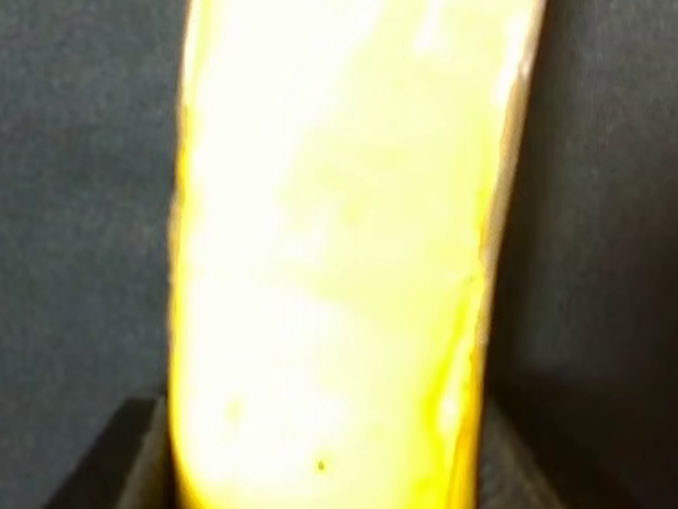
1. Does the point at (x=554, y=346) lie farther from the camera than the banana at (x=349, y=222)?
Yep
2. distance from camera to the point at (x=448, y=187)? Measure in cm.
10.0 centimeters
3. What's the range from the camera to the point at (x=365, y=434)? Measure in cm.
10.0 centimeters
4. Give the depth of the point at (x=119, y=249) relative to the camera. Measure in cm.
13.7 centimeters
